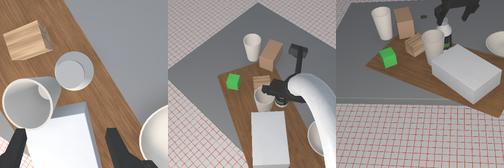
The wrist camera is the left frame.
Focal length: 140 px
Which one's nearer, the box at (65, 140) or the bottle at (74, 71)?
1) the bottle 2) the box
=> 1)
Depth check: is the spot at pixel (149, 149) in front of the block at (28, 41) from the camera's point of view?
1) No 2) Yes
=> 1)
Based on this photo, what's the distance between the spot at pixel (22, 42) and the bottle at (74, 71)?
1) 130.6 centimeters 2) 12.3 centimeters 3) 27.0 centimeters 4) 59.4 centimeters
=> 2)
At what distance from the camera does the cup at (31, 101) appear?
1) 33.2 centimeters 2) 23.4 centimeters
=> 2)
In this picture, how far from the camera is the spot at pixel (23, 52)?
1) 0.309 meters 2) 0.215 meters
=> 2)
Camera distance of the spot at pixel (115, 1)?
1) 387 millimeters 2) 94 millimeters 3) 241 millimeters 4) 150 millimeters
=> 3)
